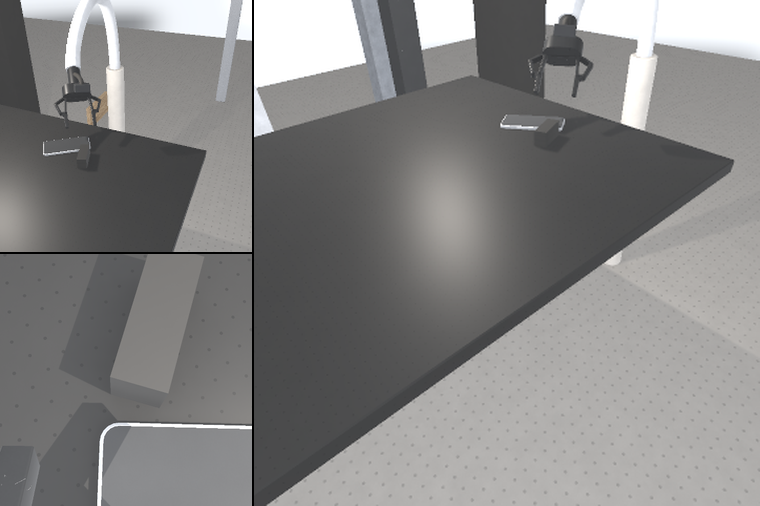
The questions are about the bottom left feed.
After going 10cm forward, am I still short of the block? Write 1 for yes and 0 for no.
0
